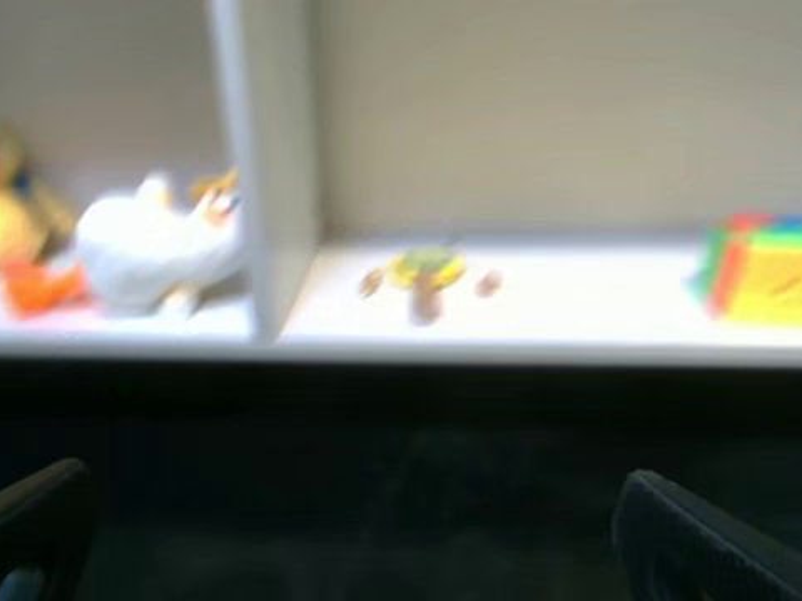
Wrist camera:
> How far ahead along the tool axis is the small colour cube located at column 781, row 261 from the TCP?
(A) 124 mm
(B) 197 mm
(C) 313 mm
(B)
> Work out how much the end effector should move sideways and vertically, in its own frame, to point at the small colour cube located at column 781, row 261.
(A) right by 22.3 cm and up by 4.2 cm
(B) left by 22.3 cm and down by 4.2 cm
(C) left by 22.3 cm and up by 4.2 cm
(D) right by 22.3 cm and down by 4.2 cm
(D)
